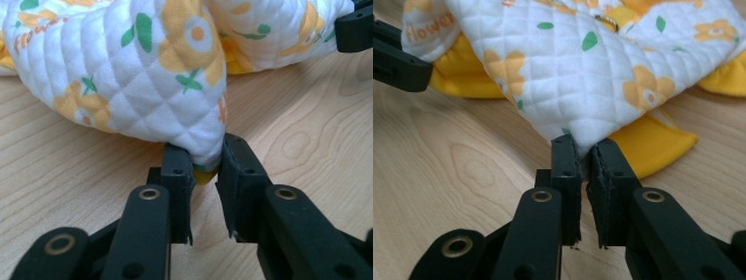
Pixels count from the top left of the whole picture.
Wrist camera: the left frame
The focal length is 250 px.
<question>Can you measure the spot at pixel (235, 95) to the fabric @ (128, 75)? [centimeters] Round it.</question>
<answer>11</answer>
<question>Can you measure the spot at pixel (253, 96) to the spot at pixel (103, 147)? [centimeters] Round it.</question>
<answer>10</answer>
<question>Can you measure the spot at pixel (270, 121) to the spot at pixel (353, 43)? [centimeters] Round it.</question>
<answer>7</answer>
<question>Can you measure the spot at pixel (208, 259) to the spot at pixel (189, 16)? [centimeters] Round it.</question>
<answer>10</answer>
<question>depth of the spot at pixel (353, 43)
[centimeters] Round it.</question>
<answer>15</answer>
<question>Compute the depth of the fabric @ (128, 75) in camera coordinates. [centimeters] Round it.</question>
<answer>7</answer>
